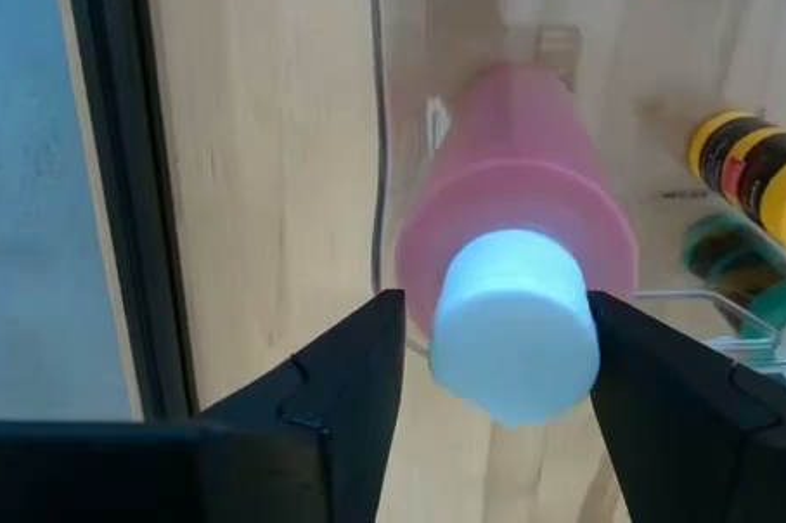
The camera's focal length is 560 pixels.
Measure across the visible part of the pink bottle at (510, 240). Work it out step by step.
Physical size ≈ 4.7 cm
Endpoints: (416, 201), (633, 291)
Size in the image = √((633 - 416)² + (291 - 201)²) = 235 px
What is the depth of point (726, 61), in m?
0.230
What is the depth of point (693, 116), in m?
0.239
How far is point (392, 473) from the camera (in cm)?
31.8
